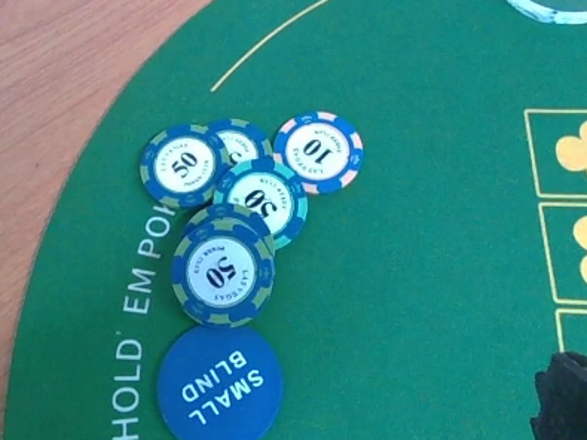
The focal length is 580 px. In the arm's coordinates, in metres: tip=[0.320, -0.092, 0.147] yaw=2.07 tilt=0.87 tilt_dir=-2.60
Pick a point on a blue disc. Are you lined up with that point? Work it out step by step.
Blue disc: pixel (220, 385)
Going straight down, the gripper lands at: (282, 423)
Offset right in the image ≈ -0.024 m
Offset up in the image ≈ 0.013 m
Image right, in the arm's axes = (cos(yaw), sin(yaw)) = (cos(2.07), sin(2.07)) = (-0.479, 0.878)
Image up, in the arm's axes = (-sin(yaw), cos(yaw)) = (-0.878, -0.479)
Move = offset right · image right + offset up · image up = -0.024 · (-0.479, 0.878) + 0.013 · (-0.878, -0.479) = (0.000, -0.027) m
Goal = tip + move = (0.320, -0.092) + (0.000, -0.027) = (0.320, -0.119) m
Length of the move = √(0.000² + (-0.027)²) = 0.027 m
Lined up (within 0.02 m)? 0.027 ≥ 0.02, so no
